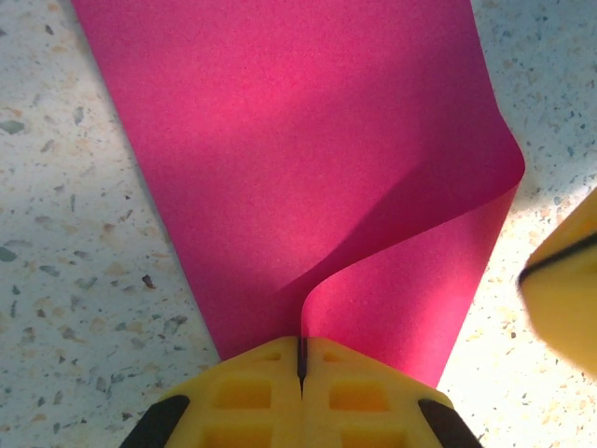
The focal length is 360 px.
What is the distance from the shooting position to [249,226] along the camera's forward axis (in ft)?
0.289

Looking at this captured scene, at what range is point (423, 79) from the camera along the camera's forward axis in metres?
0.097

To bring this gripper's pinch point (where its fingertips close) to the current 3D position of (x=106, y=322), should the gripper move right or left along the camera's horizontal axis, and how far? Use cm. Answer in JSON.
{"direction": "left", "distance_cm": 4.5}

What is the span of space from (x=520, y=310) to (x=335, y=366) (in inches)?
2.95

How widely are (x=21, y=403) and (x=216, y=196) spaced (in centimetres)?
6.3

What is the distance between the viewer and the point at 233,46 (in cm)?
8.3

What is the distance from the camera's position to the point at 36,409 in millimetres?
80

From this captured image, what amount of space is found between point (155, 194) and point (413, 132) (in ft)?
0.222

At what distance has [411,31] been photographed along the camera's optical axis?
0.094m

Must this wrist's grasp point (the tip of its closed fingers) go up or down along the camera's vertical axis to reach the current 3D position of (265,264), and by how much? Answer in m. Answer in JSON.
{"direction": "up", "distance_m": 0.024}

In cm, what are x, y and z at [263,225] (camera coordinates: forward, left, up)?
(8.9, 0.9, 0.0)

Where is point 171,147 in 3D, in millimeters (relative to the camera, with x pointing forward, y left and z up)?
(81, 29, 17)

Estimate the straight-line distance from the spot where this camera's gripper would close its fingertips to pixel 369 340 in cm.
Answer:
1.9

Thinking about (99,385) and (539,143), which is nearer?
(99,385)

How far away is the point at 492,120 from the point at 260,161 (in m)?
0.069

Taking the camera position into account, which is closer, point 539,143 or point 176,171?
point 176,171

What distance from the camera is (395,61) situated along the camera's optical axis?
9.4cm

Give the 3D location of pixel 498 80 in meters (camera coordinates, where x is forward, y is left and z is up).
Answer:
(0.103, -0.058, 0.041)

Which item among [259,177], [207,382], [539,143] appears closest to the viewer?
[207,382]

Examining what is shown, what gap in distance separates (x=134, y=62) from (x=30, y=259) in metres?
0.048

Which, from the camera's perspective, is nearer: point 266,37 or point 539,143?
point 266,37

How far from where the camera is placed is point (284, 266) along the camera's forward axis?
0.300 feet

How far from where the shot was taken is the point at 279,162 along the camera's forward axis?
0.291 feet

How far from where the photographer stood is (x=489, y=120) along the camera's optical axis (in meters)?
0.103

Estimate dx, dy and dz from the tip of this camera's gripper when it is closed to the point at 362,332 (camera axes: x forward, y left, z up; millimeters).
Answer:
(4, -16, 5)

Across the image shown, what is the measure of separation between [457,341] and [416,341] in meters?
0.017

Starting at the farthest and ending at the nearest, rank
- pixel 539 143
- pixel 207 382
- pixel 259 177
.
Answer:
pixel 539 143
pixel 259 177
pixel 207 382
